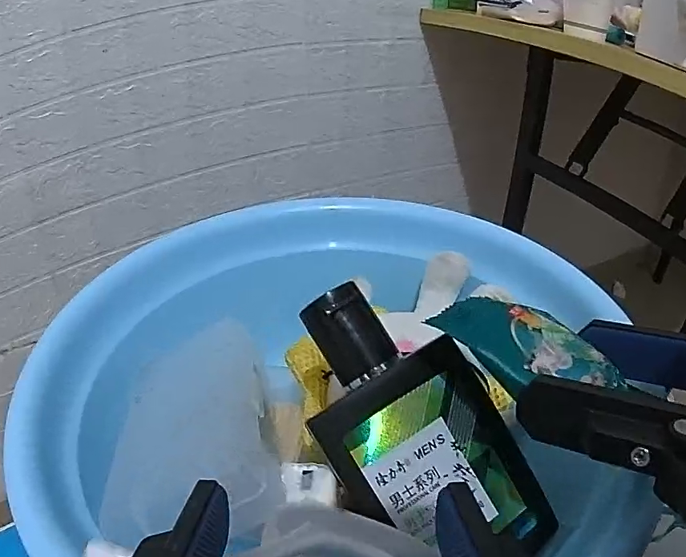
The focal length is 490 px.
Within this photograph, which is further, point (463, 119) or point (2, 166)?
point (463, 119)

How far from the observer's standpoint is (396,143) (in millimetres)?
775

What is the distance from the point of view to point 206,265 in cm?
25.9

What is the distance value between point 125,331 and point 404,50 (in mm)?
637

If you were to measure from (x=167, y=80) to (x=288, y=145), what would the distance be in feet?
0.66

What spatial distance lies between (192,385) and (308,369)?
0.06 m

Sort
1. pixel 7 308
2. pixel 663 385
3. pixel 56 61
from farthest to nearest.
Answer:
pixel 7 308 > pixel 56 61 > pixel 663 385

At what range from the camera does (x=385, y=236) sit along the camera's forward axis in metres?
0.28

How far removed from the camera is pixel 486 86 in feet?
2.64

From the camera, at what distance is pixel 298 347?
0.24m

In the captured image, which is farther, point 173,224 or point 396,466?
point 173,224

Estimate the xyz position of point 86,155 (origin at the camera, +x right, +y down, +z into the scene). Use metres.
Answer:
(-0.315, -0.166, 0.543)

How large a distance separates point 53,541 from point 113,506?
0.108 ft

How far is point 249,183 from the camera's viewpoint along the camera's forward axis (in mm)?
684

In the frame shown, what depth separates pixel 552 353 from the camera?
141 mm

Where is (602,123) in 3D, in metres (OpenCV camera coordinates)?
(0.408, -0.262, 0.682)

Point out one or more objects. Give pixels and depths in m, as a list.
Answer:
- blue basin [50,438]: 0.149 m
- dark bottle [427,438]: 0.155 m

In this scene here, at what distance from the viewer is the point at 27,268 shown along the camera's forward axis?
1.838 feet
